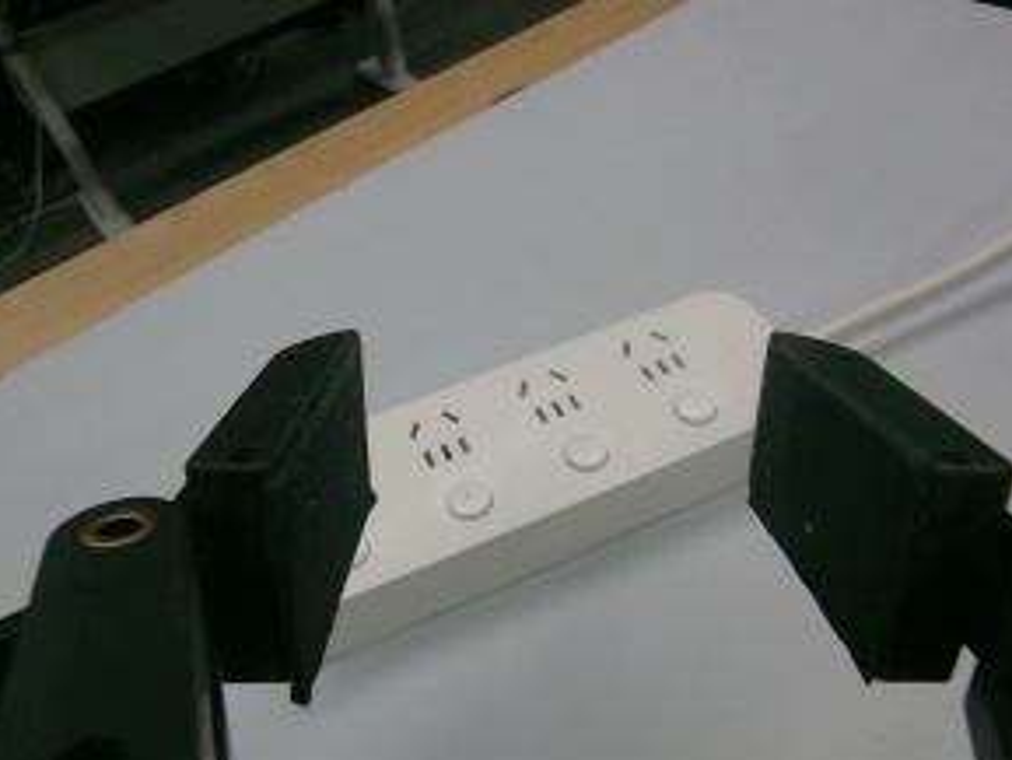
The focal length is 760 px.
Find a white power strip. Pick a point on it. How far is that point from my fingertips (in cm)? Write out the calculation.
Where the fingertips would meet: pixel (541, 387), depth: about 10.8 cm
White power strip: pixel (586, 439), depth: about 25.8 cm
Forward = object depth - fingertip depth = 25.8 - 10.8 = 15.0 cm
Right of the fingertips: about 2.2 cm
Down from the fingertips: about 1.1 cm
Straight-line distance = sqrt(forward^2 + right^2 + down^2) = sqrt(15.0^2 + 2.2^2 + 1.1^2) = 15.2 cm
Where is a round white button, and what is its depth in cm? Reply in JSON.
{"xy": [467, 499], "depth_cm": 24.7}
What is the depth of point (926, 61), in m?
0.452
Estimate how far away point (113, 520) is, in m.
0.074
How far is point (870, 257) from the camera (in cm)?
34.6
